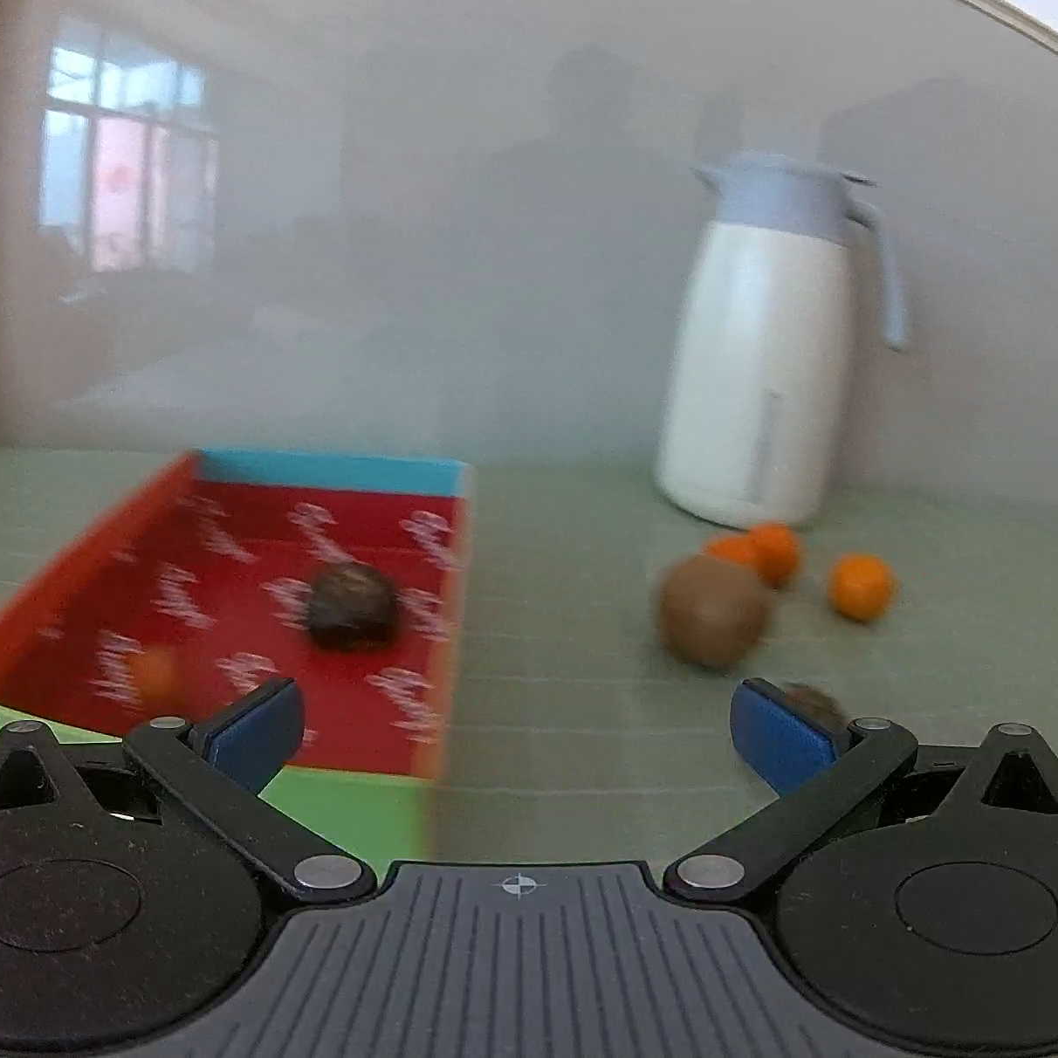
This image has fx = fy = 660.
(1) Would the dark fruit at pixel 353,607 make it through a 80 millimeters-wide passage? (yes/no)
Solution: yes
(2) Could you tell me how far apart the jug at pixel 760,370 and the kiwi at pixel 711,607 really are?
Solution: My estimate is 200 millimeters.
